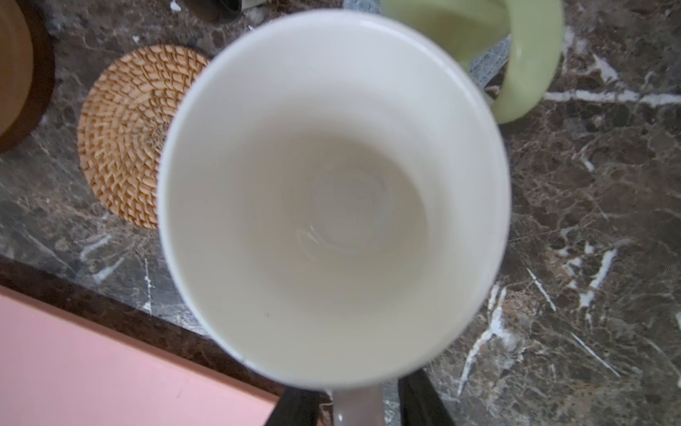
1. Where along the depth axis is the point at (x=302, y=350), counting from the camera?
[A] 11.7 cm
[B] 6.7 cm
B
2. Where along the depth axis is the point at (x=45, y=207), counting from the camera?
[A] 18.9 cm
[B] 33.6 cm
A
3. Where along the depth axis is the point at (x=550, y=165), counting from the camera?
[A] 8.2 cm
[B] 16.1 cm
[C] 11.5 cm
B
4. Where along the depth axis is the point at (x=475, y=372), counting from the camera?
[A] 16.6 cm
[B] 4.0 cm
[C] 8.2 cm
A
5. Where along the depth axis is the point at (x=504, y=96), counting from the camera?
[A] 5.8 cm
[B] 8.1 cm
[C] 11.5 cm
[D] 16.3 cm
B
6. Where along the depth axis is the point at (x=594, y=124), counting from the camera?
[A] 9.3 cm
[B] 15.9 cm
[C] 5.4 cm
B
